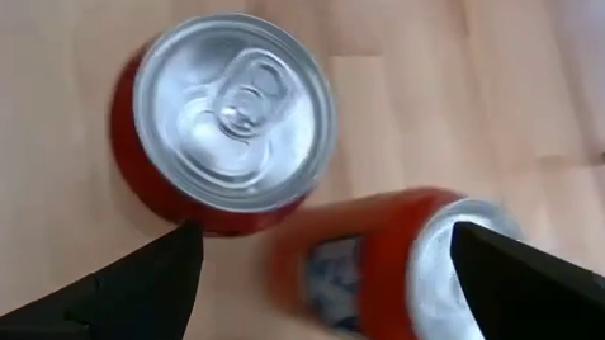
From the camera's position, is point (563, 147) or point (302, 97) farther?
point (563, 147)

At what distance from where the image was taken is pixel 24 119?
0.188 meters

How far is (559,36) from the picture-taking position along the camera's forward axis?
1.227ft

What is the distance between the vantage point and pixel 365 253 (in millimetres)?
137

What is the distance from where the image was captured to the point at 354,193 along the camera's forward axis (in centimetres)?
25.6

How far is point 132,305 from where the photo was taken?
6.9cm

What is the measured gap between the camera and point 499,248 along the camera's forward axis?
0.289 feet

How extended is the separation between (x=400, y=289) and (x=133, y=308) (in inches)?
3.06

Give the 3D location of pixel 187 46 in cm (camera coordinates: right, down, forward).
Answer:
(-2.8, -3.0, 9.9)

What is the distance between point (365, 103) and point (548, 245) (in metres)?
0.187

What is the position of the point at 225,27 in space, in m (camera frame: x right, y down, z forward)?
(-0.020, -0.036, 0.104)

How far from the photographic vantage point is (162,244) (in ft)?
0.293

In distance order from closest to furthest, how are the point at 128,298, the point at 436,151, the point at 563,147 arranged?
1. the point at 128,298
2. the point at 436,151
3. the point at 563,147

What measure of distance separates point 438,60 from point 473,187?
96mm

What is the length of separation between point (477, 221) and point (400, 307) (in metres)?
0.037

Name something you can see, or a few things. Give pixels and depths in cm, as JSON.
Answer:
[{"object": "Fanta can", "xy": [424, 278], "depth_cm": 11.9}, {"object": "red can", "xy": [228, 126], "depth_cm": 10.2}]

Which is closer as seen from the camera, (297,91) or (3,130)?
(297,91)

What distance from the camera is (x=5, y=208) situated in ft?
0.587
